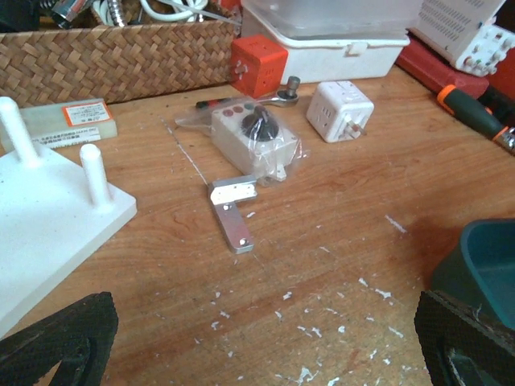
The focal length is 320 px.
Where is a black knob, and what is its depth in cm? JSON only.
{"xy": [261, 125], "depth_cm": 31.0}
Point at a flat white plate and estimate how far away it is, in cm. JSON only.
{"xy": [47, 217], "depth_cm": 23.9}
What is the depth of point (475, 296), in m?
0.225
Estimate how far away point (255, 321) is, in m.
0.237
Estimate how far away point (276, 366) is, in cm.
21.9
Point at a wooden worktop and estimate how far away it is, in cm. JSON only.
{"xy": [346, 225], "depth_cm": 32.0}
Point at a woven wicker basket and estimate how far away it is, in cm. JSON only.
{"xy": [113, 56], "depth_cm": 31.9}
